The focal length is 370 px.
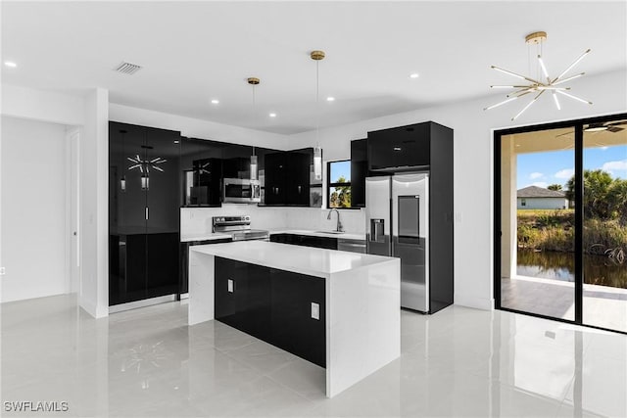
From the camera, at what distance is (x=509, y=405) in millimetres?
2498

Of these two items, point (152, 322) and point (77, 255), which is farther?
point (77, 255)

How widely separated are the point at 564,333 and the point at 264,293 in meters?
3.16

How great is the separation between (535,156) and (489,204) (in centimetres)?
78

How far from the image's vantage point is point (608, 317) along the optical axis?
4.00 meters

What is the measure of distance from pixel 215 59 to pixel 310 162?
3.37 meters

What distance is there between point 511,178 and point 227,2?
394 cm

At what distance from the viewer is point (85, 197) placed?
4781 millimetres

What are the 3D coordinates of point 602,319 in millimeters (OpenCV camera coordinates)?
(3148, 1204, 4023)

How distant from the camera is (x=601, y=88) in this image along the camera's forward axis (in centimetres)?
391

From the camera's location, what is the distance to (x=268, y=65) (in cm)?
364

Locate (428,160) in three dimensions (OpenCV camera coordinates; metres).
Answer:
(1.43, -0.61, 4.59)

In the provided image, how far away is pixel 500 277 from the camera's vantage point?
4.75m

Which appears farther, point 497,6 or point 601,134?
point 601,134

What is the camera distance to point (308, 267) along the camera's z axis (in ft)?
9.20

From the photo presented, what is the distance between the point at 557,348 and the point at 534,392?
107 cm

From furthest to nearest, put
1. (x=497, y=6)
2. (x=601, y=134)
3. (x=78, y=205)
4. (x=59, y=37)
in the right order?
(x=78, y=205), (x=601, y=134), (x=59, y=37), (x=497, y=6)

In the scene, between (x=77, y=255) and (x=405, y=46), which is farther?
(x=77, y=255)

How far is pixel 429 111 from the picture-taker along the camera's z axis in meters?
5.28

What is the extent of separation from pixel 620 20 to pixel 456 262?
315 centimetres

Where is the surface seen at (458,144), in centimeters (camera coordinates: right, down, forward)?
(196, -88, 502)

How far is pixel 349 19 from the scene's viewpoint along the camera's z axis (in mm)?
2730

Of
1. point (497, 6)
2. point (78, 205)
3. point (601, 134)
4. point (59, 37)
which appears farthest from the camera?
point (78, 205)
